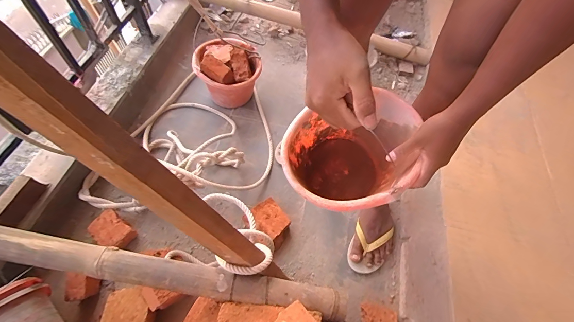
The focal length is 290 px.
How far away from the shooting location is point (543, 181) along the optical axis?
3.052ft

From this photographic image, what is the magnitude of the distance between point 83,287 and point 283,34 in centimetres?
118.4

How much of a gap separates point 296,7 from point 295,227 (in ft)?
3.67

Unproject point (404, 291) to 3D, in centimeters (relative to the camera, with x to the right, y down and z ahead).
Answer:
(29.1, 32.6, 73.2)

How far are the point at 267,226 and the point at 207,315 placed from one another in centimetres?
26.2

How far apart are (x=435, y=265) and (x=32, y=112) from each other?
0.85 meters

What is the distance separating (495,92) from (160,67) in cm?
106.2

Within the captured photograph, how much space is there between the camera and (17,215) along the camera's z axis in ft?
2.25

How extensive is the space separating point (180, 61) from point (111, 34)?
0.29 metres

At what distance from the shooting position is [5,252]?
57.9cm

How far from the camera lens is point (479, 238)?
828 mm

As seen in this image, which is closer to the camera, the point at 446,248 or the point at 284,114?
the point at 446,248

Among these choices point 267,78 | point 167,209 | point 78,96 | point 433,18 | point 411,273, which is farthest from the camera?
point 433,18

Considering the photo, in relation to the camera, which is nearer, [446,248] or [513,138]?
[446,248]

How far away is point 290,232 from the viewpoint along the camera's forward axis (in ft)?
2.79

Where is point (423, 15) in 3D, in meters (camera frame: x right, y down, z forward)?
(0.647, -0.691, 1.398)

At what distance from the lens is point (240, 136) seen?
102.3 cm

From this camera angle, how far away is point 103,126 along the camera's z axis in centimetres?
31.7

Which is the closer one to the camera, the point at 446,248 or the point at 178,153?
the point at 446,248

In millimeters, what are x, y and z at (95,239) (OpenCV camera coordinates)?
(-491, 201, 754)

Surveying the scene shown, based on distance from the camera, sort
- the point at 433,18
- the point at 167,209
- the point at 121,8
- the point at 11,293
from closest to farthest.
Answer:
the point at 167,209 → the point at 11,293 → the point at 121,8 → the point at 433,18

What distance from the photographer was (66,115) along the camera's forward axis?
11.09 inches

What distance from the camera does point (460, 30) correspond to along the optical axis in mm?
466
